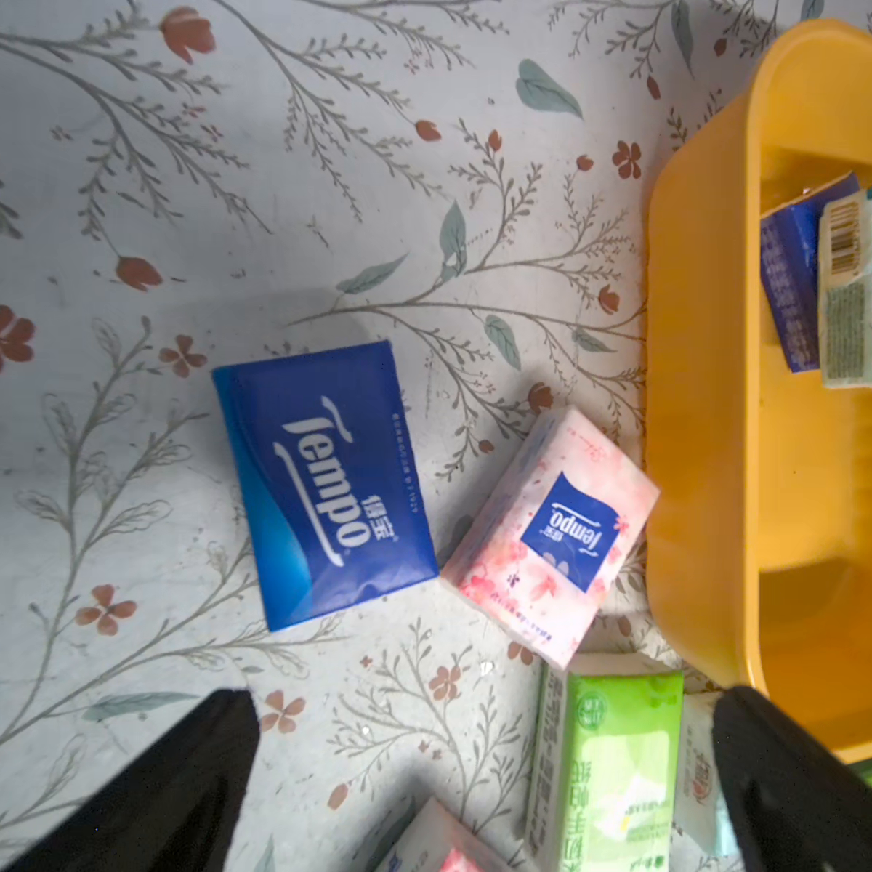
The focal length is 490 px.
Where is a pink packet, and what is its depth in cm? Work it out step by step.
Pixel: (533, 567)
Endpoints: (500, 624), (614, 445)
Span in pixels = √((614 - 500)² + (624 - 445)²) = 212 px
Physical span ≈ 7.2 cm
Distance from the camera = focal length × physical span / span in pixels = 490 × 7.2 / 212 = 16.6 cm
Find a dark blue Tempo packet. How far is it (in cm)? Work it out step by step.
Pixel: (315, 413)
Endpoints: (300, 355), (355, 604)
Span in pixels = √((355 - 300)² + (604 - 355)²) = 255 px
Physical span ≈ 7.1 cm
Distance from the camera = focal length × physical span / span in pixels = 490 × 7.1 / 255 = 13.6 cm
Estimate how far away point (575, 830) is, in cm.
17.2
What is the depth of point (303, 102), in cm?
16.8
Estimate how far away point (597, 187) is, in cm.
21.2
